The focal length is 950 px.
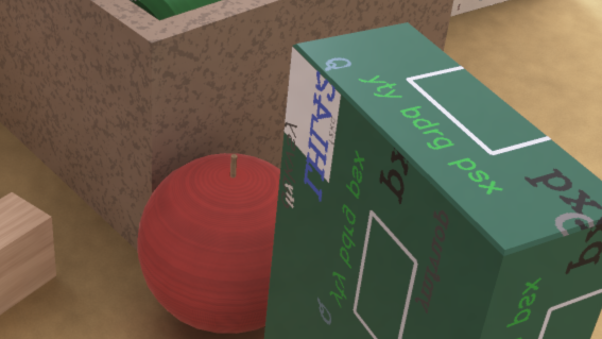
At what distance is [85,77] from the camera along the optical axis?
433 mm

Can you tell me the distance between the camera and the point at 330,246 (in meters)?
0.273

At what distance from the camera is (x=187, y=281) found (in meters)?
0.379

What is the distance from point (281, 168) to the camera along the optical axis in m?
0.291

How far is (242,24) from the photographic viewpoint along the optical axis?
1.347 ft

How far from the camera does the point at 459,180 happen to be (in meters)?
0.220

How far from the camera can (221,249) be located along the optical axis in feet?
1.228

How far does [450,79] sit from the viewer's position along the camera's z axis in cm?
25.7

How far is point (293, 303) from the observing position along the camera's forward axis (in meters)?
0.306
